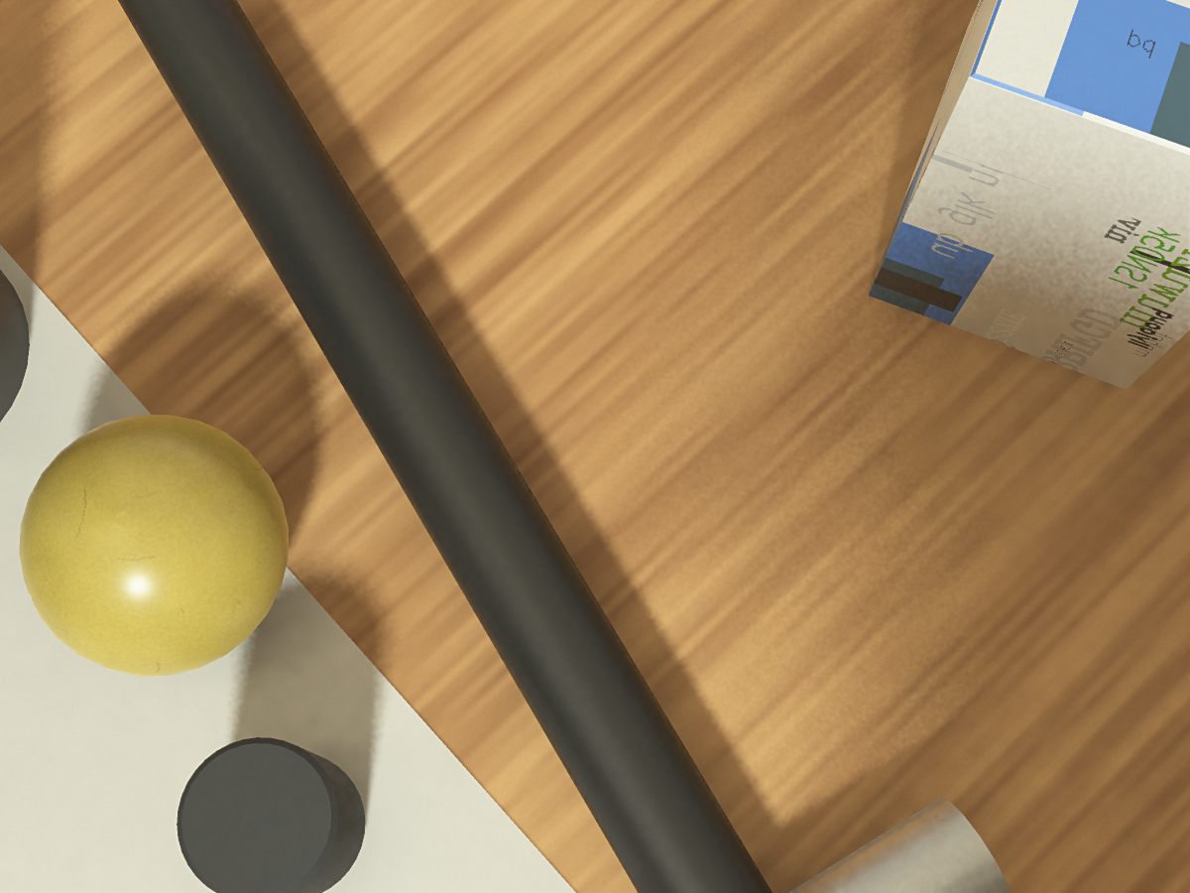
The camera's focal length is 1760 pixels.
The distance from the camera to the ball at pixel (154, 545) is 35.5 centimetres.
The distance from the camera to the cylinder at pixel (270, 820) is 35.3 centimetres.
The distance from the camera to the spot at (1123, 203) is 33.2 centimetres.
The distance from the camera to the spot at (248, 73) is 41.4 centimetres.
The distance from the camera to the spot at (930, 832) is 37.3 centimetres.
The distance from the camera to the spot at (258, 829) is 35.2 centimetres.
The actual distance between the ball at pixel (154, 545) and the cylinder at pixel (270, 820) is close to 6.0 centimetres.
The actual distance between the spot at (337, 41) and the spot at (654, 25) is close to 8.0 centimetres.
